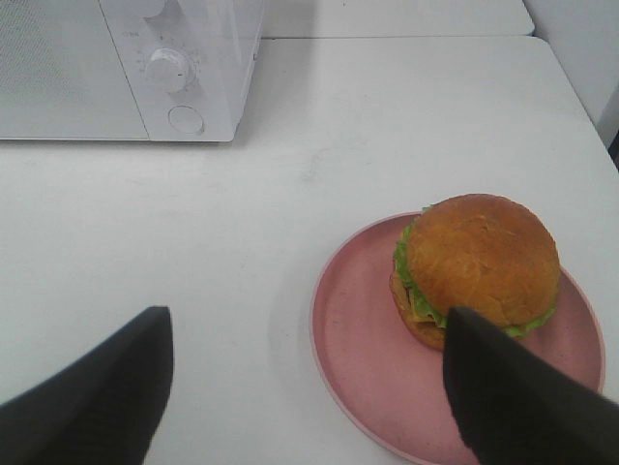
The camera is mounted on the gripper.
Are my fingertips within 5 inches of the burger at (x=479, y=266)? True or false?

false

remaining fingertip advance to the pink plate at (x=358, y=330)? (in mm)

217

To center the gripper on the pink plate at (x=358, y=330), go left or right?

right

